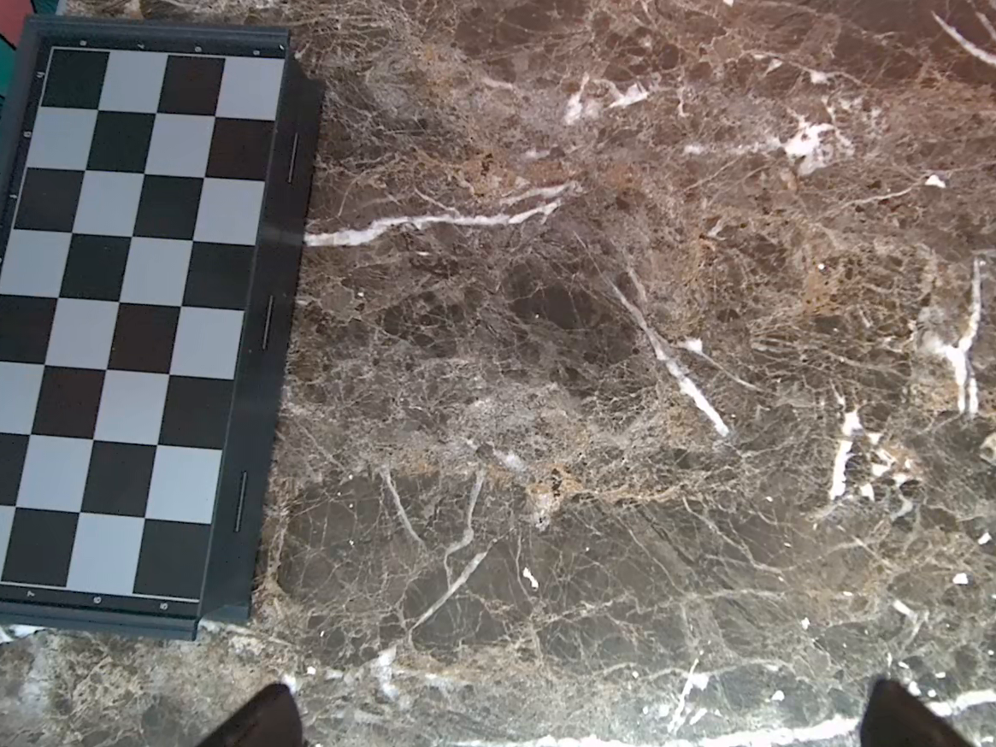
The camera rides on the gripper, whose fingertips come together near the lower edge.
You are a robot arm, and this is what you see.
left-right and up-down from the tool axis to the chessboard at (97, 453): left 19.5 centimetres, then down 4.1 centimetres
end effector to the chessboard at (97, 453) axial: 13.6 centimetres
